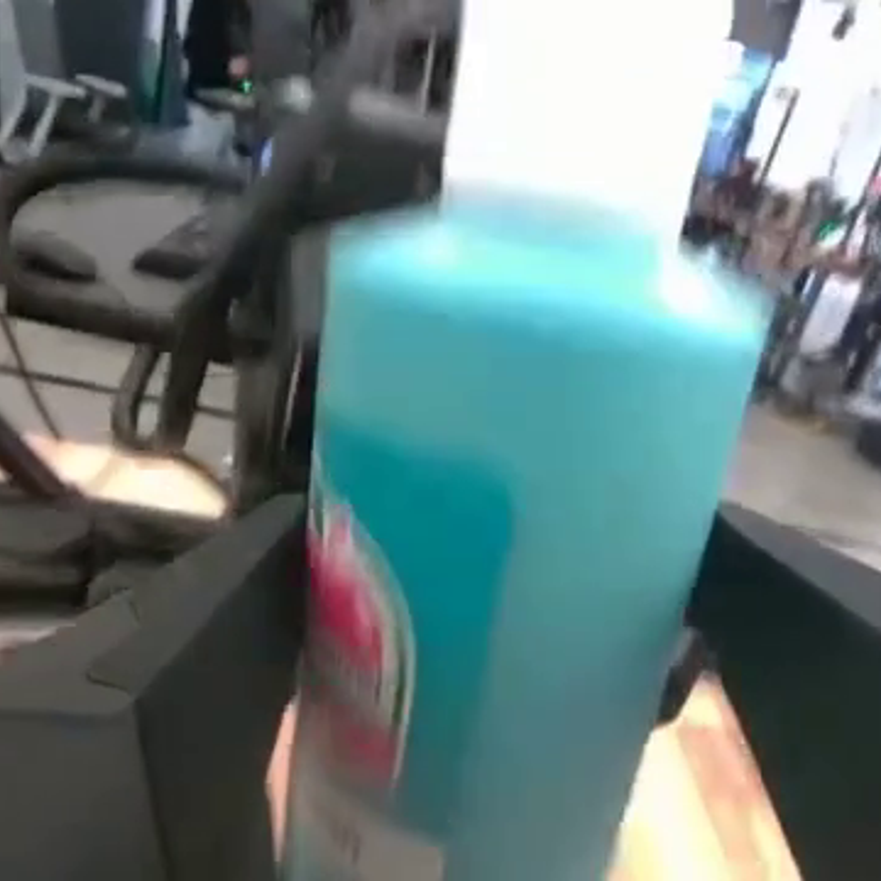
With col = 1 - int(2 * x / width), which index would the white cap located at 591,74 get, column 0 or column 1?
column 0
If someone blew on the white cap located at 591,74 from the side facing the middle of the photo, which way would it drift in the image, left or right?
right
